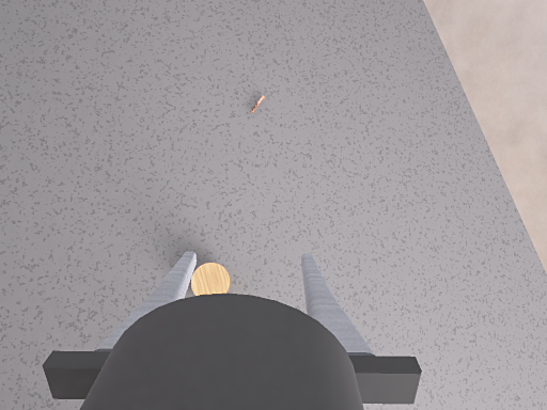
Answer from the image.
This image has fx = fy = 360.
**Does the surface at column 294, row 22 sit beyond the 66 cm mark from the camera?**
Nope

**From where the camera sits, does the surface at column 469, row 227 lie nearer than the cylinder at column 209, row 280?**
Nope

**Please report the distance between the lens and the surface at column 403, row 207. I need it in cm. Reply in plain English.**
I'd estimate 41.9 cm.

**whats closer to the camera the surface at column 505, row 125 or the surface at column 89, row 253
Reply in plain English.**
That's the surface at column 89, row 253.

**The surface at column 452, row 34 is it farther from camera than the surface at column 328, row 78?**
Yep

